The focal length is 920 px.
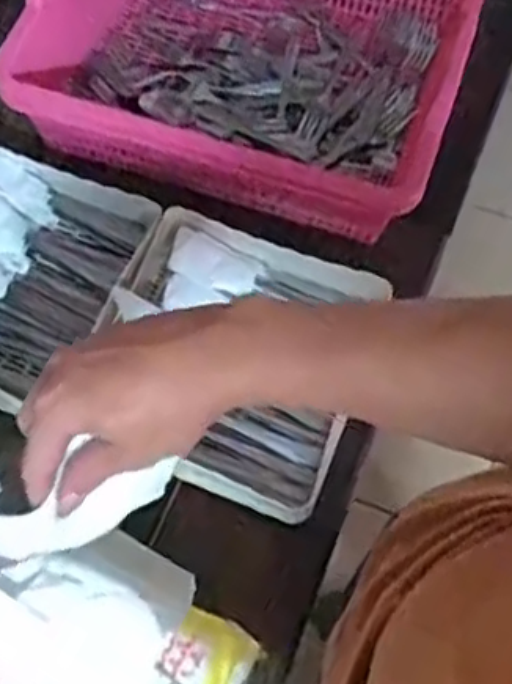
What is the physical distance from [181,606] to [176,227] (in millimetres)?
306

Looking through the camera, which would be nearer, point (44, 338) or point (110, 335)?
point (110, 335)

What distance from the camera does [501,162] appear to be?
1.722 meters

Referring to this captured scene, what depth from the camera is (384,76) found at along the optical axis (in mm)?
904

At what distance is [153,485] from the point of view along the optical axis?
58.8cm

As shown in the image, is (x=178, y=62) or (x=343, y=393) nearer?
(x=343, y=393)

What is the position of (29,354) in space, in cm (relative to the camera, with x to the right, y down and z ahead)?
(-19.6, 1.1, 79.3)

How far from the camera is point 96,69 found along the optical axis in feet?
2.961

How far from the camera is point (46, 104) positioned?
78.5 cm

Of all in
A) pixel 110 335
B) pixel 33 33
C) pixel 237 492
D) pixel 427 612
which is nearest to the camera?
pixel 427 612

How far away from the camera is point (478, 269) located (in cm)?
176.9

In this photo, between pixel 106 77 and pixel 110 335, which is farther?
pixel 106 77

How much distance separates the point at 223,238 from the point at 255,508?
23.2 centimetres

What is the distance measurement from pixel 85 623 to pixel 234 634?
4.38 inches

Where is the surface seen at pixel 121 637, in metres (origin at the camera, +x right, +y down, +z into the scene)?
(-0.100, 0.217, 0.695)

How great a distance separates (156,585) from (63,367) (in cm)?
27.7

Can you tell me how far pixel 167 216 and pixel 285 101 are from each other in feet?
0.612

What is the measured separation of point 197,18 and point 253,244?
0.948ft

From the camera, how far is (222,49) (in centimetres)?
91.2

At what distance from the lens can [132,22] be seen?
36.53 inches

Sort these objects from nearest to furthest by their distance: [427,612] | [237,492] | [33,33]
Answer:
1. [427,612]
2. [237,492]
3. [33,33]

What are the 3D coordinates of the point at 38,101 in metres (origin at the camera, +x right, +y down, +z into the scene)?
(-0.190, -0.210, 0.785)

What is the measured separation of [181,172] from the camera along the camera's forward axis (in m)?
0.827
